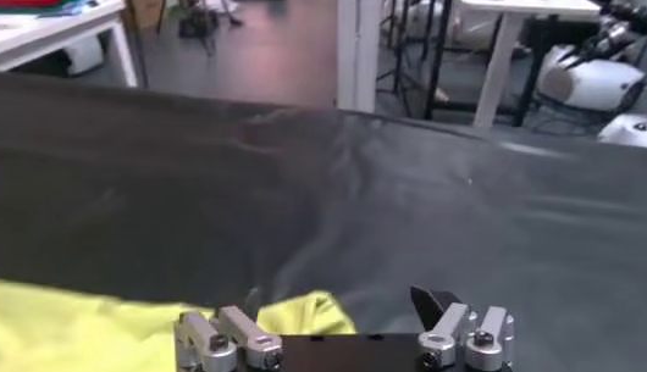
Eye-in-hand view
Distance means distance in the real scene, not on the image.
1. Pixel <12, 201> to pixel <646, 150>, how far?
approx. 68.4 centimeters
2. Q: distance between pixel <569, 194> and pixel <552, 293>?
approx. 14.0 centimeters
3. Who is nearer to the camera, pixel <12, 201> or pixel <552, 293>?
pixel <552, 293>
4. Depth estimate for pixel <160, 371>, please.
approx. 24.5 centimeters
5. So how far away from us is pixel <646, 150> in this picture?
approx. 46.1 centimeters
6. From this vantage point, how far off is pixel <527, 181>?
approx. 41.5 centimeters
